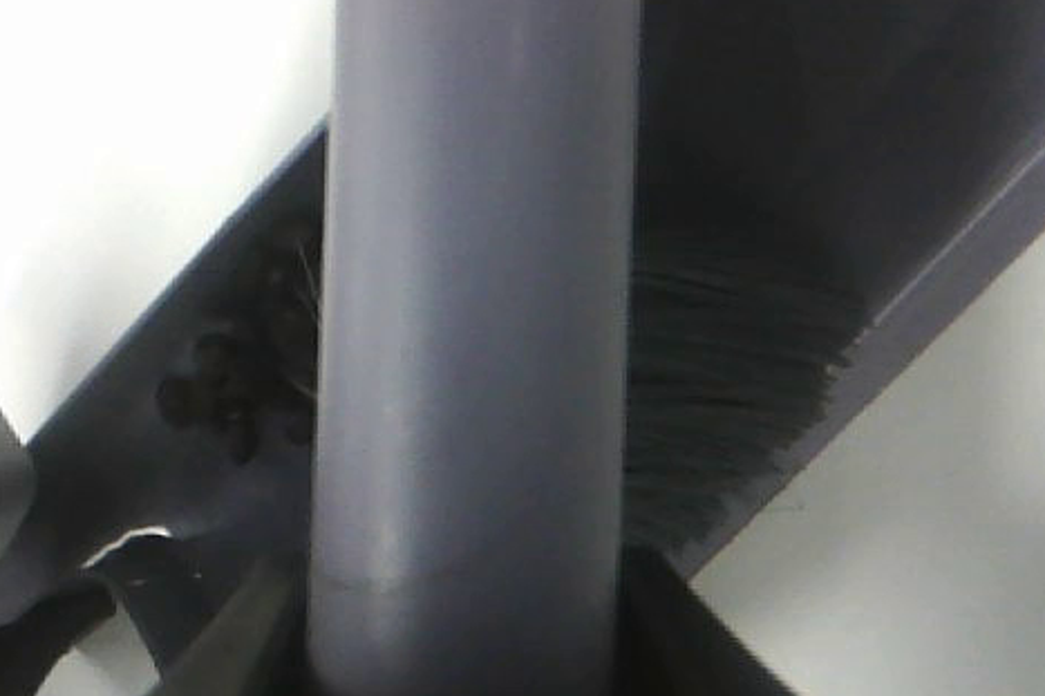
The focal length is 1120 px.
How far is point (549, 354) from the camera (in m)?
0.096
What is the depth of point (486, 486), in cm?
9.5
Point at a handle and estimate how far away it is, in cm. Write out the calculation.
Pixel: (464, 292)
Edge pixels: (317, 374), (626, 386)
Apparent size = √((626 - 317)² + (386 - 374)²) = 309 px
Actual size ≈ 2.8 cm
Depth = focal length × actual size / apparent size = 1120 × 2.8 / 309 = 10.1 cm
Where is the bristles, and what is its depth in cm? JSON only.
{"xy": [732, 370], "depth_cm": 18.7}
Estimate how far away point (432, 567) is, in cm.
9.5
